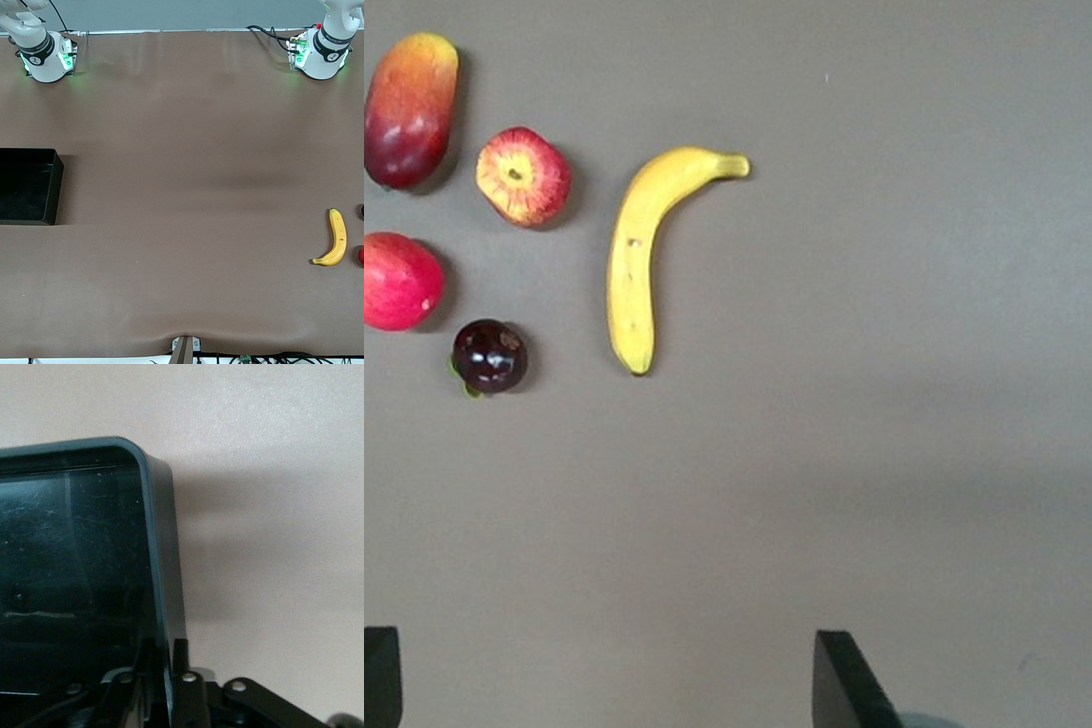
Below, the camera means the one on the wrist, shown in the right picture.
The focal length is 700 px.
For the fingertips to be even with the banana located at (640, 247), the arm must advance 0.396 meters.
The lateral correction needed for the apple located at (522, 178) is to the left.
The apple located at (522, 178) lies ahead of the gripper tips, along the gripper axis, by 0.372 meters.
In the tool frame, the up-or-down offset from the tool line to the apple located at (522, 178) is 0.195 meters up.
